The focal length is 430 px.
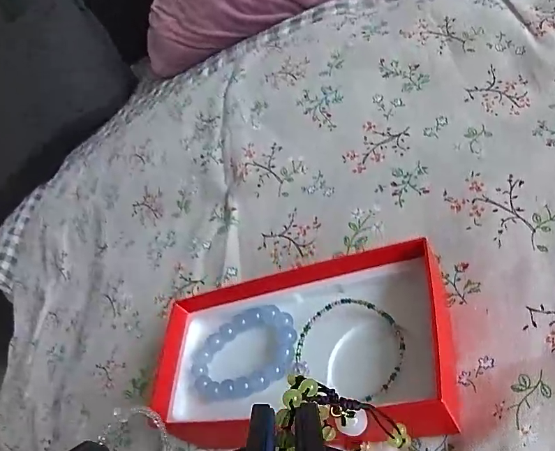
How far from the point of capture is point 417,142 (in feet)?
1.089

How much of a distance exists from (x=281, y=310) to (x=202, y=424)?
85 mm

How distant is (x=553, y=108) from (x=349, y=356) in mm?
248

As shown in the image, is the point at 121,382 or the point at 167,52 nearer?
the point at 121,382

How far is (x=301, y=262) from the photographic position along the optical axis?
32.9cm

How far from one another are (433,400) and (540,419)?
7.0 centimetres

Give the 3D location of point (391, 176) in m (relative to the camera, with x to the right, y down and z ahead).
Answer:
(0.087, -0.039, 0.324)

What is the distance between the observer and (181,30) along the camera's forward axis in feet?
2.033

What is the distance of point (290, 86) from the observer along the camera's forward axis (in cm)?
42.4

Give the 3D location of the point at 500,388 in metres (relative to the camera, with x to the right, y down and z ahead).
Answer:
(0.120, 0.082, 0.196)

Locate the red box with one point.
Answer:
(449, 361)

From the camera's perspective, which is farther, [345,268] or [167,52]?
[167,52]

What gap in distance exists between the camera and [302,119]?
39.8cm

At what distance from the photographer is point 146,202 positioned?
487 mm

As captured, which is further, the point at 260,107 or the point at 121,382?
the point at 260,107

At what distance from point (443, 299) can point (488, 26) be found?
0.272 meters

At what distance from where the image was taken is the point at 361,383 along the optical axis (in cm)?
21.1

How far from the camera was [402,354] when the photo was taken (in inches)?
8.14
